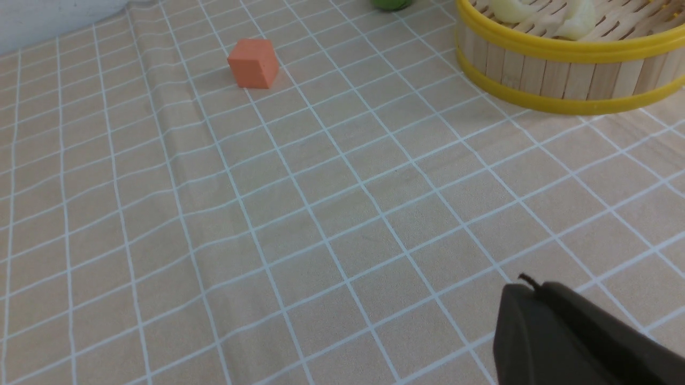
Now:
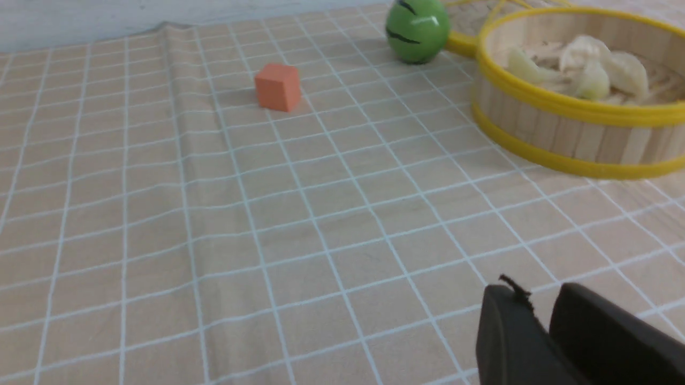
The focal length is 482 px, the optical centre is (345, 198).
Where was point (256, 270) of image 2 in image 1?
[260, 272]
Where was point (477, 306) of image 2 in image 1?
[479, 276]
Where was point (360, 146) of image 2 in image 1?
[345, 117]
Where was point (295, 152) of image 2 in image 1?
[280, 134]
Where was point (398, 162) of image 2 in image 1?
[386, 129]
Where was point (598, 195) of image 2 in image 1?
[592, 134]
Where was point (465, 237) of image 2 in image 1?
[460, 204]
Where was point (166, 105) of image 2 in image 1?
[144, 101]
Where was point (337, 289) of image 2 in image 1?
[340, 278]
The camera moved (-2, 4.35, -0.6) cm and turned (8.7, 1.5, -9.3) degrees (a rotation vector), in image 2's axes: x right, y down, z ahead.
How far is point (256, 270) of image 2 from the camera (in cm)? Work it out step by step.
Same point in image 1: (260, 272)
Lens distortion: small
Without the rotation = (260, 272) rotated by (-8.7, -1.5, 9.3) degrees = (226, 333)
Parallax in y = 333 - 270 = 63 px
Pixels from centre = 333 - 198 = 135 px
Depth = (focal length * move down - pixels from centre * move ahead) / parallax = (482 * 4.35 - 135 * (-0.6)) / 63 = (2096.7 - (-81)) / 63 = 2177.7 / 63 = 34.6 cm
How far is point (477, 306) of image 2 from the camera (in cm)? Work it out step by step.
Same point in image 1: (479, 276)
Lens distortion: small
Without the rotation = (479, 276) rotated by (-8.7, -1.5, 9.3) degrees = (450, 373)
Parallax in y = 373 - 306 = 67 px
Pixels from centre = 373 - 198 = 175 px
Depth = (focal length * move down - pixels from centre * move ahead) / parallax = (482 * 4.35 - 175 * (-0.6)) / 67 = (2096.7 - (-105)) / 67 = 2201.7 / 67 = 32.9 cm
